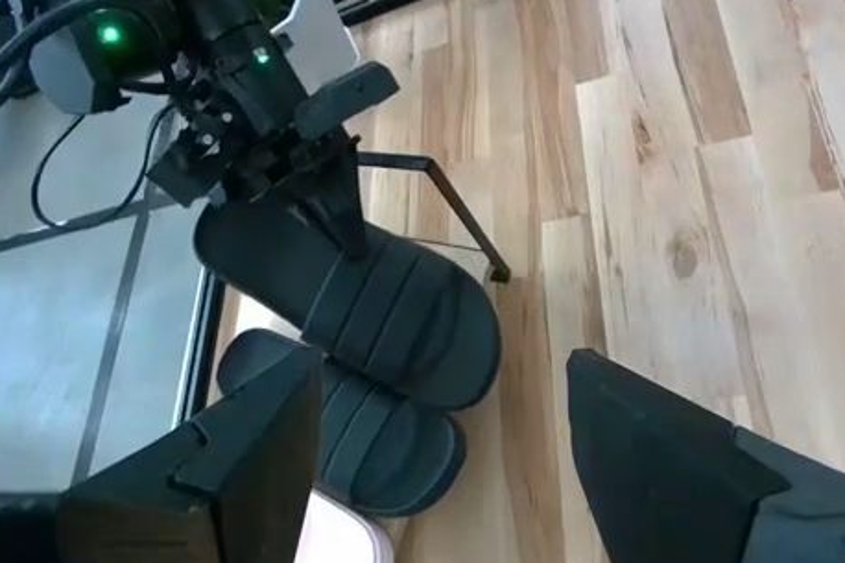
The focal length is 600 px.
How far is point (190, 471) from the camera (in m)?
0.063
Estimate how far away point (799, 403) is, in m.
0.405
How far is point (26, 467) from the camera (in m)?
2.065
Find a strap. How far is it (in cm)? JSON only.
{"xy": [368, 423], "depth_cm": 42.9}
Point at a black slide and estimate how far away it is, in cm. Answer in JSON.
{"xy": [392, 309], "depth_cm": 39.1}
